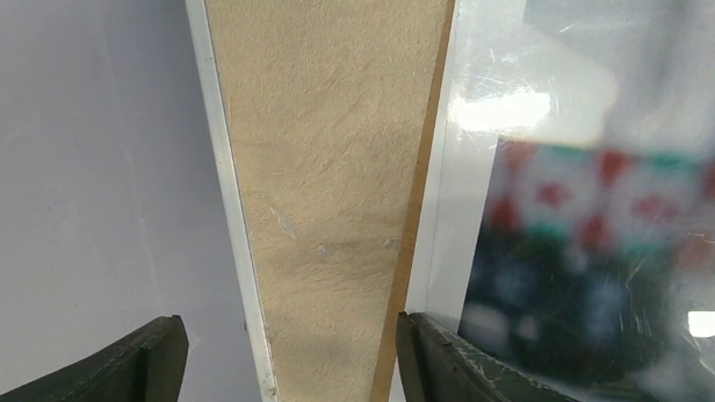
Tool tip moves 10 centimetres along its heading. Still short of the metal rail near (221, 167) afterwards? No.
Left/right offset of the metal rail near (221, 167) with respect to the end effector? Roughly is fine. Left 3 centimetres.
